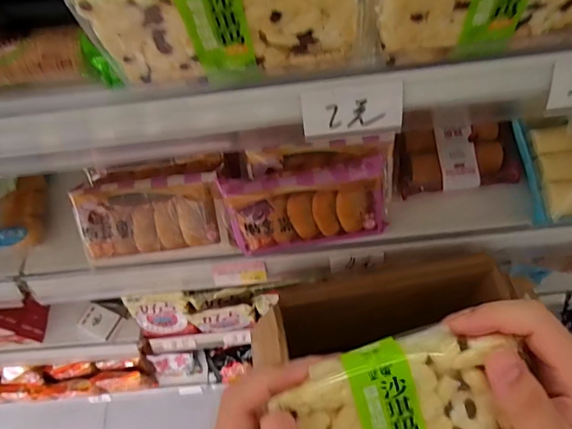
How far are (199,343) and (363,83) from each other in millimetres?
784

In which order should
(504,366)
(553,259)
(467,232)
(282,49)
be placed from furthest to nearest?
1. (553,259)
2. (467,232)
3. (282,49)
4. (504,366)

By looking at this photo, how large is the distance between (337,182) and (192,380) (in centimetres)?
106.9

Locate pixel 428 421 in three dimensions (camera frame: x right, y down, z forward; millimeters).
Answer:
(81, 118, 246)

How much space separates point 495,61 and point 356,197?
0.24 meters

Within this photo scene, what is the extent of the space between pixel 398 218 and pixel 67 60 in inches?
15.68

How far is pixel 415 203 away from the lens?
1.793ft

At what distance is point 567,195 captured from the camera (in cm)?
49.5

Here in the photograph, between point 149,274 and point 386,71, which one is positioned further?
point 149,274

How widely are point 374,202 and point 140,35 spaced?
1.113 ft

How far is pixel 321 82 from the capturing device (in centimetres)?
28.7

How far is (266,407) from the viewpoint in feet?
0.79

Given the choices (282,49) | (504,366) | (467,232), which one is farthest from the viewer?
(467,232)

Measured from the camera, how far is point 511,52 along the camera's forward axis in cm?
27.4

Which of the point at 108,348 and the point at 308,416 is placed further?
the point at 108,348

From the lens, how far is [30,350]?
921 mm

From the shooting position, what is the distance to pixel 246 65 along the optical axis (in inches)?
10.96

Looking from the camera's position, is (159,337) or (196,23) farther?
(159,337)

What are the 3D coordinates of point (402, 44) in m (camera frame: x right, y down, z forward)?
(0.072, -0.106, 0.263)

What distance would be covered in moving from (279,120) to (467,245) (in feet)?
1.11

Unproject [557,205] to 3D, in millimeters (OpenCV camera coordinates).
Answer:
(321, -10, 497)

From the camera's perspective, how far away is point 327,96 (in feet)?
0.96

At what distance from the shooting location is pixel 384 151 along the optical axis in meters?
0.52
